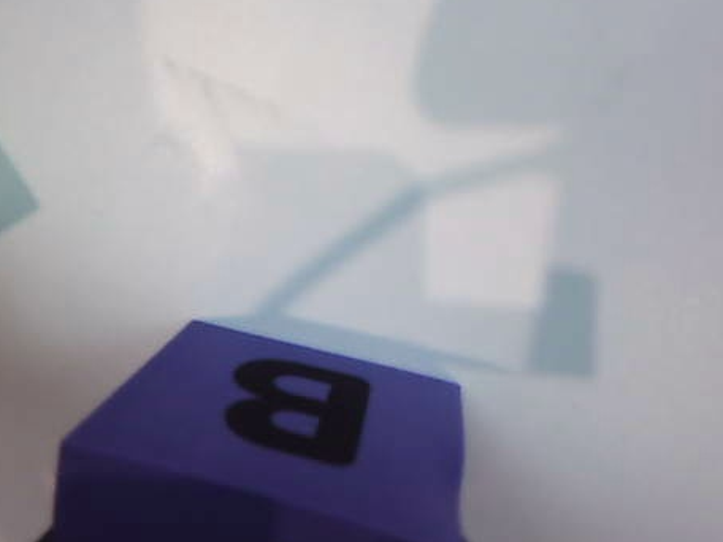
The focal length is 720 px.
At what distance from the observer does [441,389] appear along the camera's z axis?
126mm

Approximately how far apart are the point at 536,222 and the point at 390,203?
2.4 centimetres

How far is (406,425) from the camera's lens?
107 millimetres

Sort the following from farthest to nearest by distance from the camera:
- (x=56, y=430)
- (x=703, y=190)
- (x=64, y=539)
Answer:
(x=56, y=430) → (x=703, y=190) → (x=64, y=539)

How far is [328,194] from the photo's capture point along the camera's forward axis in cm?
12.3

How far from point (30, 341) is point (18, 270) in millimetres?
14

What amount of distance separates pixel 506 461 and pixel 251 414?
55 millimetres

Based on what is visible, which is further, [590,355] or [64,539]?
[590,355]

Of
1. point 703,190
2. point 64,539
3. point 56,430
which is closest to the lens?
point 64,539

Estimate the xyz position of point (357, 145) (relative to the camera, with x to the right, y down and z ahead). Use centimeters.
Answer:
(-0.1, -2.1, 12.0)

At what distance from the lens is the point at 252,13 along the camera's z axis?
4.58 inches

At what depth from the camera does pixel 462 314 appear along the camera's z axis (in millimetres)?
126

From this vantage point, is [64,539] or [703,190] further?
[703,190]

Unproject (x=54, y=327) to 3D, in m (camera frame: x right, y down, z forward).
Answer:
(-0.058, 0.011, 0.134)

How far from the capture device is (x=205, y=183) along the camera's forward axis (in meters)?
0.124

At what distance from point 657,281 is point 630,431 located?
0.089 feet

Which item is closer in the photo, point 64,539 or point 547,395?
point 64,539

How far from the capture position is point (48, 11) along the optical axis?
119mm

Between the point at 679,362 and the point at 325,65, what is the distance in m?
0.077

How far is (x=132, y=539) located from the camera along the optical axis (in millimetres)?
81

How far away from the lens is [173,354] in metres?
0.113

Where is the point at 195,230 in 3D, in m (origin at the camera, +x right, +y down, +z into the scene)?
(-0.029, -0.007, 0.127)
